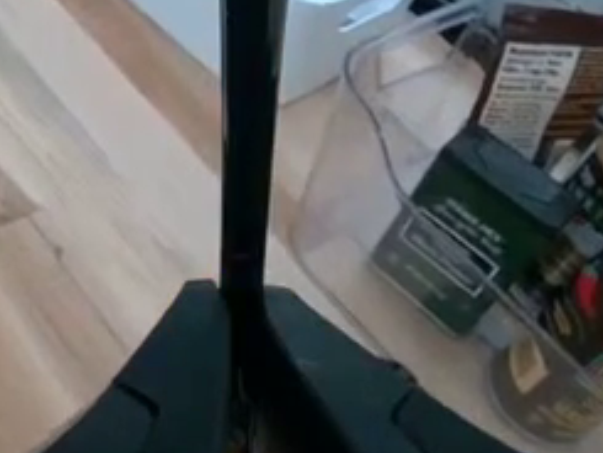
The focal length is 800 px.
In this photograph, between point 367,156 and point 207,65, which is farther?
point 207,65

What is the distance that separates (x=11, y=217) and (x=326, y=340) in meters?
0.305

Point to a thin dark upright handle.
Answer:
[242, 11]

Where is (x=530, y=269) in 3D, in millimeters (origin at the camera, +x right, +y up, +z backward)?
(97, -18, -368)

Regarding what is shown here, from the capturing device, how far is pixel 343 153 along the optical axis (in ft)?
1.165

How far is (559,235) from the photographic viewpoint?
0.377m

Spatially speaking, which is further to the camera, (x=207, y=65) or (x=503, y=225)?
(x=207, y=65)

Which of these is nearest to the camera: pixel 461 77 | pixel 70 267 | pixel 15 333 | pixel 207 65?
pixel 15 333

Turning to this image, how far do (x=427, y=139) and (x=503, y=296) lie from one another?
137mm

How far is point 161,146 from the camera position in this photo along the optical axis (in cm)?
41.9

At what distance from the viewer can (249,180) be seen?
9.2 cm

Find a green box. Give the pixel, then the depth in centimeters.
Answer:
[468, 232], 36.7 centimeters

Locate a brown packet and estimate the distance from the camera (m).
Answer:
(535,84), 0.389 m

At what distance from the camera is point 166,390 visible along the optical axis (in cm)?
7.2

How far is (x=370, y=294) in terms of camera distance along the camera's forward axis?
0.402m

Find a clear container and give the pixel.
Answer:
(537, 363)

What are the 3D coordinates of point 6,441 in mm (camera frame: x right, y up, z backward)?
(-113, -83, -295)

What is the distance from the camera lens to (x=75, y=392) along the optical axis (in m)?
0.317

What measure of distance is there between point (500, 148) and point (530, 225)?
3.8 centimetres

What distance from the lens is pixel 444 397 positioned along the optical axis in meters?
0.377

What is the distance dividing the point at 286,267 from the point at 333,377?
31.8 centimetres
